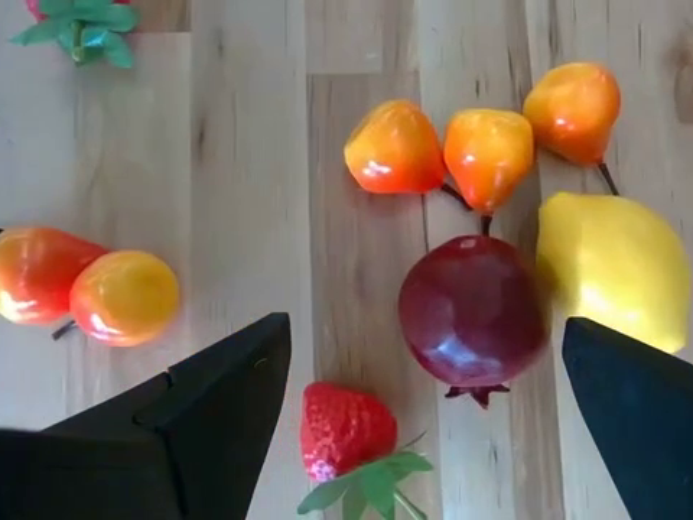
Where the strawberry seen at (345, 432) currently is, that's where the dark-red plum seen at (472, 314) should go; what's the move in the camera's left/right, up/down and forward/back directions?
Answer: 37 millimetres left, 38 millimetres down, 14 millimetres forward
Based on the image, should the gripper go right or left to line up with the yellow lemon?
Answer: right
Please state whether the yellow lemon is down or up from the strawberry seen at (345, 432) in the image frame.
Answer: up
